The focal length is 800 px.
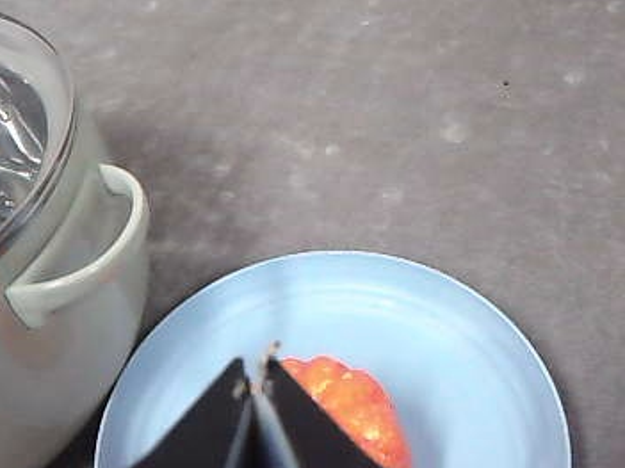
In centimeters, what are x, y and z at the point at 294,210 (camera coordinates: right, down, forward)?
(-1.1, -1.4, 47.2)

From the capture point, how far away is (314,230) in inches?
18.10

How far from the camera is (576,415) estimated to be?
0.37m

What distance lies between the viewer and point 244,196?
0.48m

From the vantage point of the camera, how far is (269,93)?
0.55m

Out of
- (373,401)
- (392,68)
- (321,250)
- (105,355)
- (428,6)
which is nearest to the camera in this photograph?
(373,401)

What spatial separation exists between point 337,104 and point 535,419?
0.26 m

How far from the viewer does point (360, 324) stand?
0.41 meters

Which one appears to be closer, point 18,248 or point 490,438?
point 18,248

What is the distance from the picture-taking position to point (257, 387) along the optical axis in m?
0.12

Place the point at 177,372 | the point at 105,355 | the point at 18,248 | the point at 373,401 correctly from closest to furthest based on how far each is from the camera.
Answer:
the point at 18,248, the point at 373,401, the point at 105,355, the point at 177,372

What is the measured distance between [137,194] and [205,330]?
11.0 cm

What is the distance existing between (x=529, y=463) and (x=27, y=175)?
287 mm

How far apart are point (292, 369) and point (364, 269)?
0.09m

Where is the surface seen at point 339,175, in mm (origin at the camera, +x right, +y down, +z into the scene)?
(16, -36, 488)

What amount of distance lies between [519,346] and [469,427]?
0.140ft

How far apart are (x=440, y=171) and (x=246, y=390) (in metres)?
0.38

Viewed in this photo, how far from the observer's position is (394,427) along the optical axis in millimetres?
316

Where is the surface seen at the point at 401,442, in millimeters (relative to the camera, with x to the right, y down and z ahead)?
(34, 81, 316)

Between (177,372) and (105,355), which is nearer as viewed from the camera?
(105,355)

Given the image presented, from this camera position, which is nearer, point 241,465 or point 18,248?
point 241,465

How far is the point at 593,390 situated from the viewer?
0.37 metres

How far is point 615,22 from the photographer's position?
0.55m
